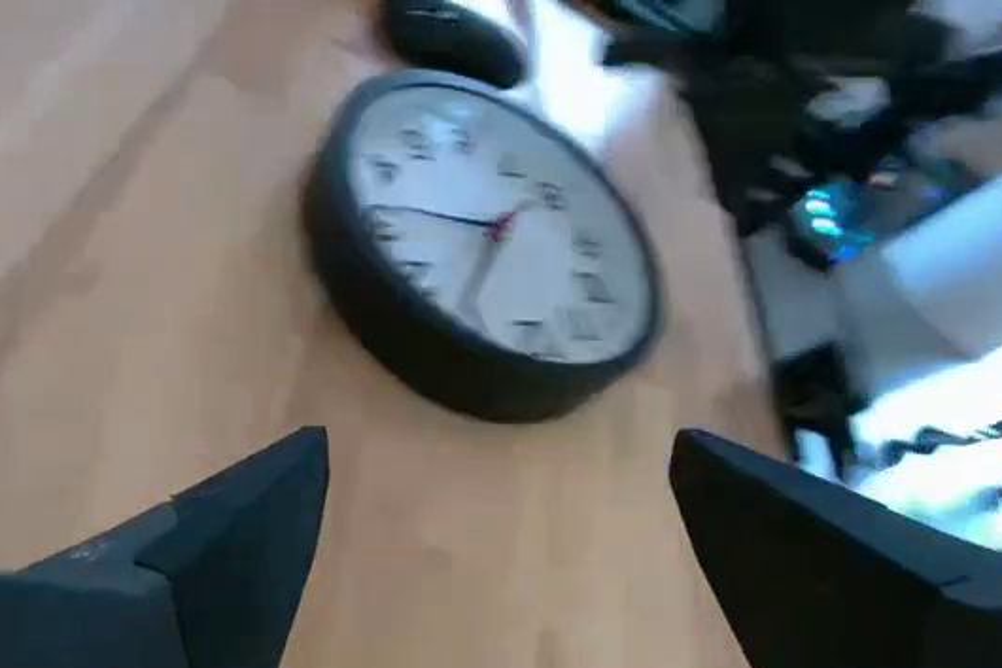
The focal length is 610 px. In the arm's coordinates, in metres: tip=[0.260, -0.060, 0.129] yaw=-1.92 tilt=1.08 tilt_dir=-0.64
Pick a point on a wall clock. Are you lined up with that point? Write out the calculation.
Wall clock: pixel (479, 245)
Spot straight below the gripper: (279, 615)
Gap right in the picture ≈ 0.059 m
Gap up in the picture ≈ 0.161 m
Picture right, in the arm's axes = (cos(yaw), sin(yaw)) = (cos(-1.92), sin(-1.92)) = (-0.342, -0.940)
Picture up, in the arm's axes = (-sin(yaw), cos(yaw)) = (0.940, -0.342)
Move = gap right · picture right + gap up · picture up = 0.059 · (-0.342, -0.940) + 0.161 · (0.940, -0.342) = (0.131, -0.111) m
Target = tip + move = (0.260, -0.060) + (0.131, -0.111) = (0.391, -0.171) m
Distance to move = √(0.131² + (-0.111)²) = 0.172 m
Lined up (within 0.02 m)? 0.172 ≥ 0.02, so no
